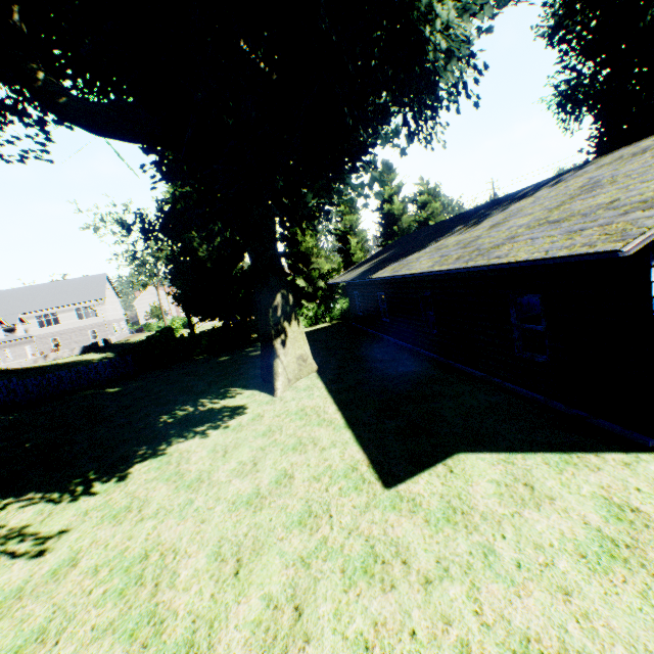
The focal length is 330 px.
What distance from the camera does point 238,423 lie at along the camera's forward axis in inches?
417

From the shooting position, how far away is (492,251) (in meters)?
7.29

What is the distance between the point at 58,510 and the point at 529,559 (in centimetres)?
961

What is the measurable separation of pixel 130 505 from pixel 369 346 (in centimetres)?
1233

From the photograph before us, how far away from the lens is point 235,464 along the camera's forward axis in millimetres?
8047

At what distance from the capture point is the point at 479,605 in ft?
12.3

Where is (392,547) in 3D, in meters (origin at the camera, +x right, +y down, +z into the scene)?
(0.96, 3.20, 4.76)

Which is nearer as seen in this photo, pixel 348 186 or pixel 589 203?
pixel 589 203

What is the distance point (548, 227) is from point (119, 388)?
21.9 m

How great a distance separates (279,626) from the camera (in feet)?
13.0

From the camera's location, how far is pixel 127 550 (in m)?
5.85

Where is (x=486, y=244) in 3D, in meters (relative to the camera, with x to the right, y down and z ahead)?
(3.98, -2.05, 8.13)

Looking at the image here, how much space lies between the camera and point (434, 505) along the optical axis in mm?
5387

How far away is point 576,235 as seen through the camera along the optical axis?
5.36 metres

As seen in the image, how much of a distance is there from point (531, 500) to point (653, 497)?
156 cm

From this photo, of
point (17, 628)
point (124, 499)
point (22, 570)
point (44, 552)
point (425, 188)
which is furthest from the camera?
point (425, 188)

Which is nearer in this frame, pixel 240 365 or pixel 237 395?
pixel 237 395

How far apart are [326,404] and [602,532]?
7338 mm

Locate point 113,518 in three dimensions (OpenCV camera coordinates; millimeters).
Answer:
(-4482, 4031, 6879)

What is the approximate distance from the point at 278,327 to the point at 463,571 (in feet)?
34.1

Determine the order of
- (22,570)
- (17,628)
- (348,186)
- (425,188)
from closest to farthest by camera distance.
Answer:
1. (17,628)
2. (22,570)
3. (348,186)
4. (425,188)

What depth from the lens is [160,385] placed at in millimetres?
18438

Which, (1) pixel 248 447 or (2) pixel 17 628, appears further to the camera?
(1) pixel 248 447
